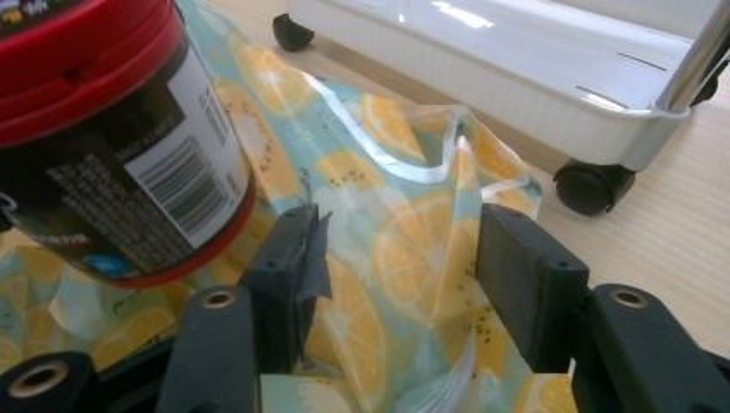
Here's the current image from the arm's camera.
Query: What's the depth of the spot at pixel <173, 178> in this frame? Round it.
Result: about 4 inches
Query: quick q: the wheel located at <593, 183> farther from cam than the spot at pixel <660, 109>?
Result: yes
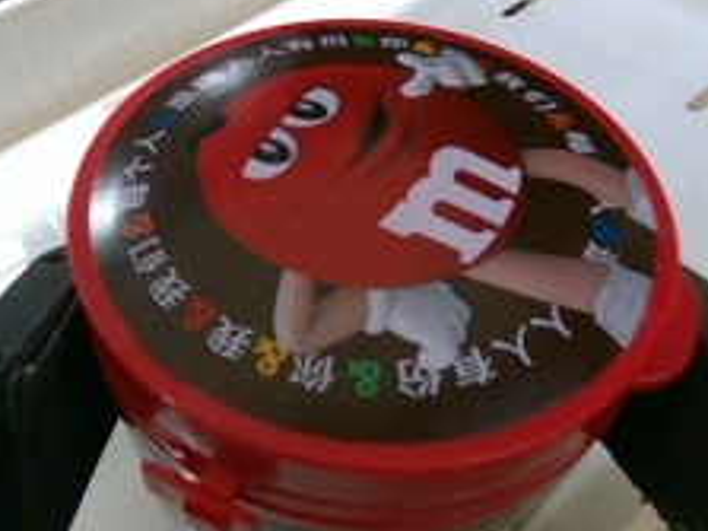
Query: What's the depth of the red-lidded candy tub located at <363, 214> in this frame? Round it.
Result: about 3 inches
